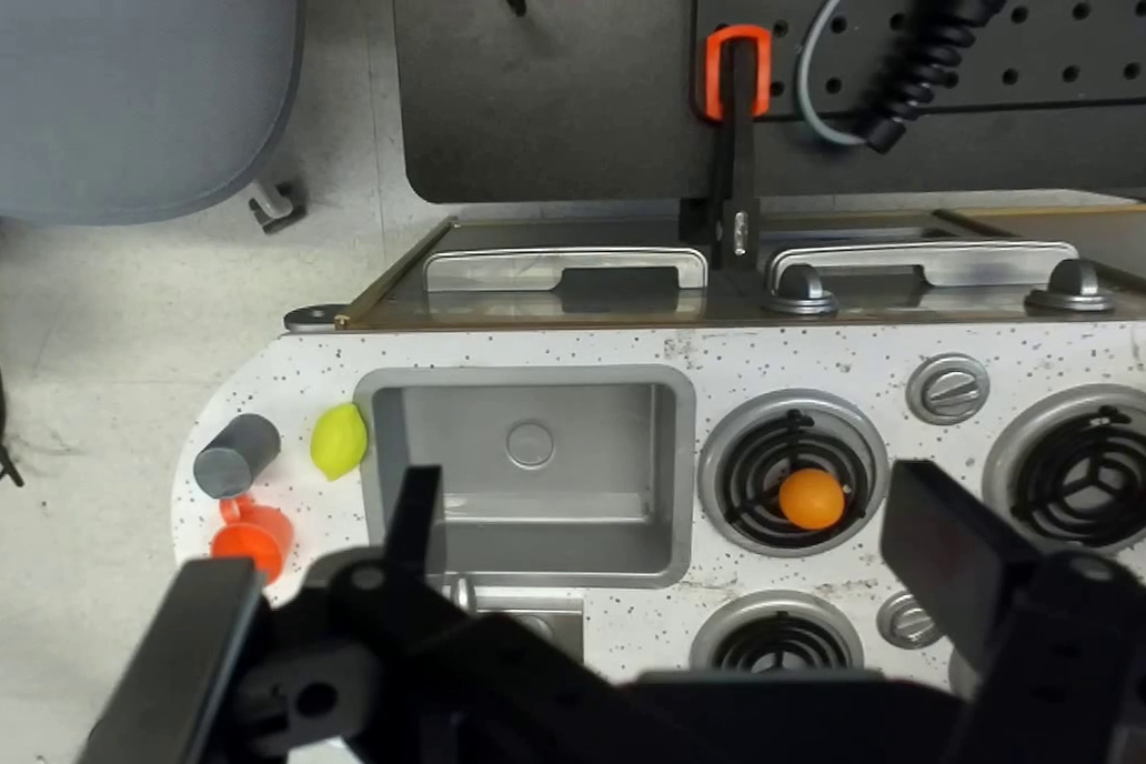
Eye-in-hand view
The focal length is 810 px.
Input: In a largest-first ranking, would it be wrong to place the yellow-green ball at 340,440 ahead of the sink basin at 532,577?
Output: yes
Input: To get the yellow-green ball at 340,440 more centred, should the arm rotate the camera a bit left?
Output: yes
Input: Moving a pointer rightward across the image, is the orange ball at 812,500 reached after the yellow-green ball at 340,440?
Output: yes
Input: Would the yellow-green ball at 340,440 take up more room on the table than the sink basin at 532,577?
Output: no
